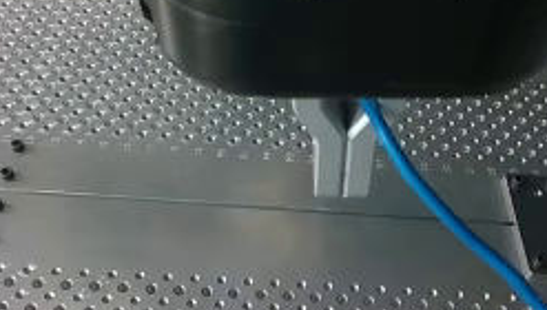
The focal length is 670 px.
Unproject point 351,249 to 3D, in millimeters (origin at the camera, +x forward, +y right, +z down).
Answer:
(526, 61, 74)

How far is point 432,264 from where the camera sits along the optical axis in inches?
20.59

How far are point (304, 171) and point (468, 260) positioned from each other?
0.498 feet

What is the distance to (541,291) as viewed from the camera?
51.5 centimetres

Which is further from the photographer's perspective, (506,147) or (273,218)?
(506,147)

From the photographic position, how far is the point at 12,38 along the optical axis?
0.655 m

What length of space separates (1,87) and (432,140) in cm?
39.2

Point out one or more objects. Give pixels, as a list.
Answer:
- cable (468, 244)

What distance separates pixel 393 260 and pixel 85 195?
0.817 ft

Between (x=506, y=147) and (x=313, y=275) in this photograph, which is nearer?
(x=313, y=275)

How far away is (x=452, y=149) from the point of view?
0.603m

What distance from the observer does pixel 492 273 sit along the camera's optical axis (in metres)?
0.522

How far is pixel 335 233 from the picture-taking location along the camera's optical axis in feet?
1.758

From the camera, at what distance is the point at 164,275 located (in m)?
0.502

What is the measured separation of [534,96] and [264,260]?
1.082ft

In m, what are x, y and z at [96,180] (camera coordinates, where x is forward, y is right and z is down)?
(0.553, -0.144, 0.021)

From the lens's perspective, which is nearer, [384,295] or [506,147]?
[384,295]

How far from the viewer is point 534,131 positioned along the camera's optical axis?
2.054 feet
